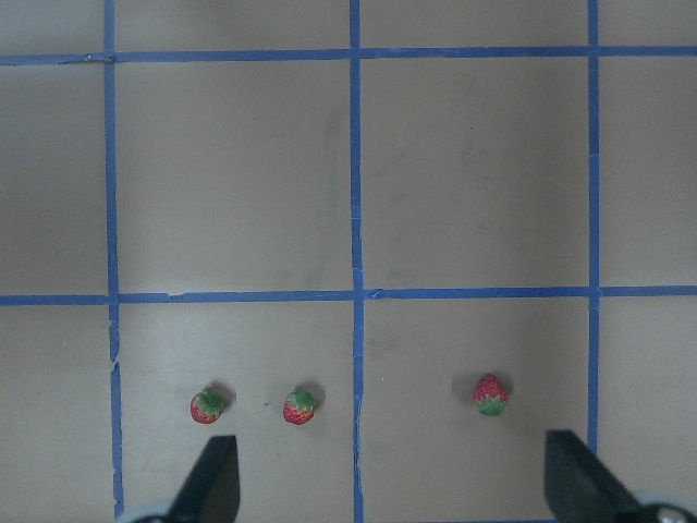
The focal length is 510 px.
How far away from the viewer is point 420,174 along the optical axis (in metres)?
0.500

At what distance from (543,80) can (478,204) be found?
0.451 ft

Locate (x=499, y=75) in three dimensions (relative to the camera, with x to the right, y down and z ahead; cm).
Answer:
(14.7, -18.4, 49.7)

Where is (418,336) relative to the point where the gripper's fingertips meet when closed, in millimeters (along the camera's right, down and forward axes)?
(57, 15, 347)

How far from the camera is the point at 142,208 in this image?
500 millimetres

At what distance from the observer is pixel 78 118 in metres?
0.496

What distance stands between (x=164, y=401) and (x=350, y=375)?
0.188 m

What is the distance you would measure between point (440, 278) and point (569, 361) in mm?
155

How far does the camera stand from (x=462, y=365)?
0.509 metres

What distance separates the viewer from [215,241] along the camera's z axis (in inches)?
19.75

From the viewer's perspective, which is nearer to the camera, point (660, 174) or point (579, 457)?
point (579, 457)

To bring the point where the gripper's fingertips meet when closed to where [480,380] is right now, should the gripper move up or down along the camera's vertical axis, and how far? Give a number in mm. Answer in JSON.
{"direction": "down", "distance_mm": 60}

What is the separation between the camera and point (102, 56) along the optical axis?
49.3 cm

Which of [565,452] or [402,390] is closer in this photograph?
[565,452]

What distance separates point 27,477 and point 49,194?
287mm

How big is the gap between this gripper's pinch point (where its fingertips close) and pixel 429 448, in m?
0.381

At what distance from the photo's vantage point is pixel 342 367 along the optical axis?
508 millimetres

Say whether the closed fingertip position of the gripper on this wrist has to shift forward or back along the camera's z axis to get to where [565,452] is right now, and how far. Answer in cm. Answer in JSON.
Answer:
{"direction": "back", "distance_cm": 2.9}

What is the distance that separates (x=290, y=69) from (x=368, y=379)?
0.317m

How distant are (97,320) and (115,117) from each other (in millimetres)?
202

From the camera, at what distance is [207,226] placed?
50.1 centimetres

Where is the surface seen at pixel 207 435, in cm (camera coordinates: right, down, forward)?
(-14.4, 17.4, 51.1)

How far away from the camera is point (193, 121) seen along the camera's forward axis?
49.7cm

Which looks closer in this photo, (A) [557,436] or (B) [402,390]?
(A) [557,436]

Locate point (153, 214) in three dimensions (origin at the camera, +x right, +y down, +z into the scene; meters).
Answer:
(-0.195, -0.049, 0.500)
